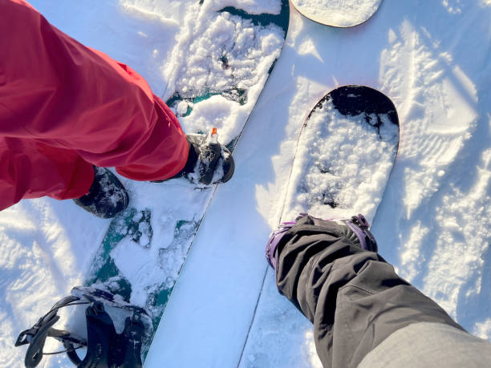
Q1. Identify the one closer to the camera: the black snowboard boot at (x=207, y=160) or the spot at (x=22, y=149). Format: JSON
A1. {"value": "spot at (x=22, y=149)"}

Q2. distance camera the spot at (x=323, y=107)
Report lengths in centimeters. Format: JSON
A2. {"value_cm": 100.9}

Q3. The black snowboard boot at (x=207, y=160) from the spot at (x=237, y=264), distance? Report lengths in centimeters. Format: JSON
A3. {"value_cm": 29.3}

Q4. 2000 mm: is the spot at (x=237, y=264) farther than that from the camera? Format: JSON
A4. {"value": false}

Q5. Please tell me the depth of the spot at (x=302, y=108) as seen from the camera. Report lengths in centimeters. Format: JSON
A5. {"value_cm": 103.8}

